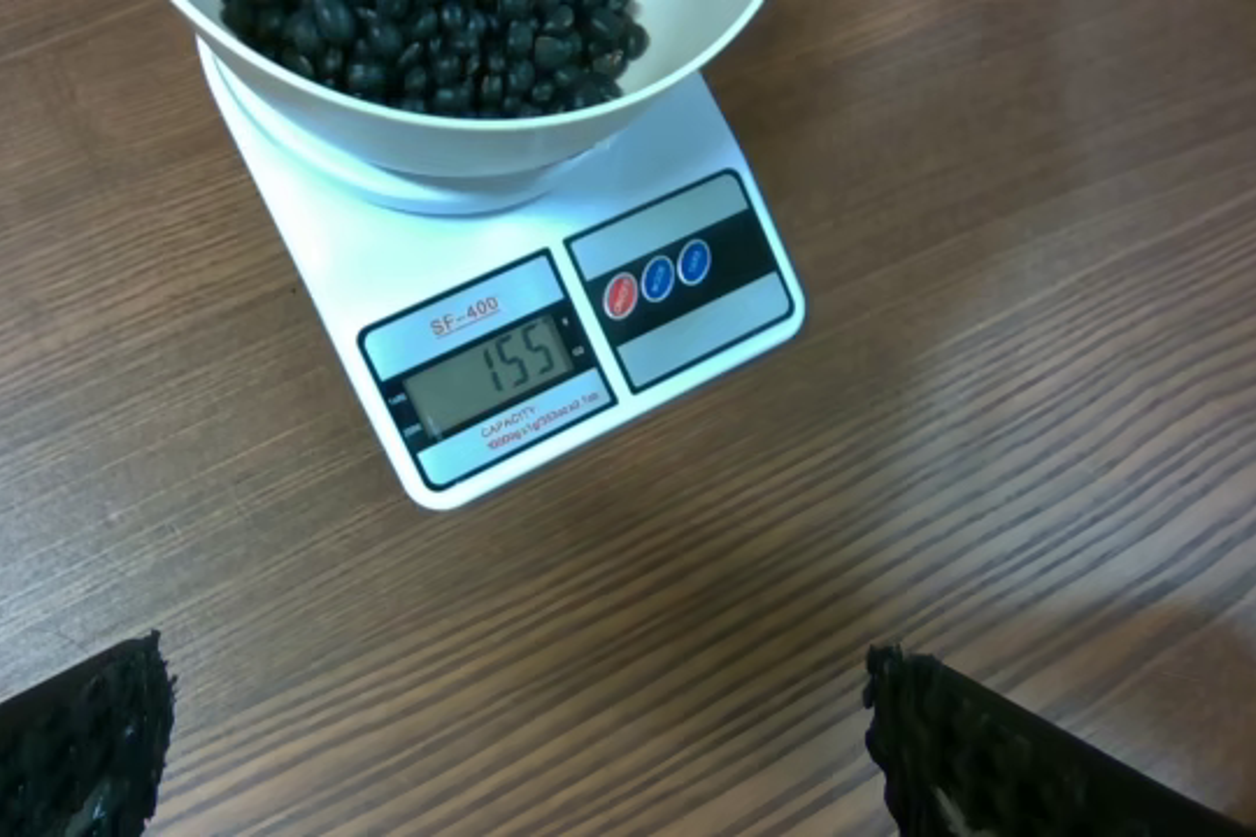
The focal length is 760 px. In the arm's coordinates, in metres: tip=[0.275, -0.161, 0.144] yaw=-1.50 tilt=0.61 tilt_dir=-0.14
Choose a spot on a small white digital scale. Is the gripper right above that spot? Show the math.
Small white digital scale: pixel (531, 317)
Spot straight below the gripper: (464, 586)
Error right in the image: about 0.017 m
Error up in the image: about 0.086 m
Image right, in the arm's axes = (cos(yaw), sin(yaw)) = (cos(-1.50), sin(-1.50)) = (0.071, -0.997)
Image up, in the arm's axes = (-sin(yaw), cos(yaw)) = (0.997, 0.071)
Move = error right * image right + error up * image up = 0.017 * (0.071, -0.997) + 0.086 * (0.997, 0.071) = (0.087, -0.011) m
Target = tip + move = (0.275, -0.161) + (0.087, -0.011) = (0.362, -0.172) m
Length of the move = sqrt(0.087^2 + (-0.011)^2) = 0.088 m
Lined up (within 0.02 m)? 0.088 >= 0.02, so no
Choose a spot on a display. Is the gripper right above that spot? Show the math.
Display: pixel (517, 361)
Spot straight below the gripper: (464, 586)
Error right in the image: about 0.013 m
Error up in the image: about 0.072 m
Image right, in the arm's axes = (cos(yaw), sin(yaw)) = (cos(-1.50), sin(-1.50)) = (0.071, -0.997)
Image up, in the arm's axes = (-sin(yaw), cos(yaw)) = (0.997, 0.071)
Move = error right * image right + error up * image up = 0.013 * (0.071, -0.997) + 0.072 * (0.997, 0.071) = (0.073, -0.008) m
Target = tip + move = (0.275, -0.161) + (0.073, -0.008) = (0.348, -0.169) m
Length of the move = sqrt(0.073^2 + (-0.008)^2) = 0.073 m
Lined up (within 0.02 m)? 0.073 >= 0.02, so no
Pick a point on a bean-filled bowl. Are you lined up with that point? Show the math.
Bean-filled bowl: pixel (454, 89)
Spot straight below the gripper: (464, 586)
Error right in the image: about -0.010 m
Error up in the image: about 0.138 m
Image right, in the arm's axes = (cos(yaw), sin(yaw)) = (cos(-1.50), sin(-1.50)) = (0.071, -0.997)
Image up, in the arm's axes = (-sin(yaw), cos(yaw)) = (0.997, 0.071)
Move = error right * image right + error up * image up = -0.010 * (0.071, -0.997) + 0.138 * (0.997, 0.071) = (0.137, 0.020) m
Target = tip + move = (0.275, -0.161) + (0.137, 0.020) = (0.412, -0.141) m
Length of the move = sqrt(0.137^2 + 0.020^2) = 0.138 m
Lined up (within 0.02 m)? 0.138 >= 0.02, so no
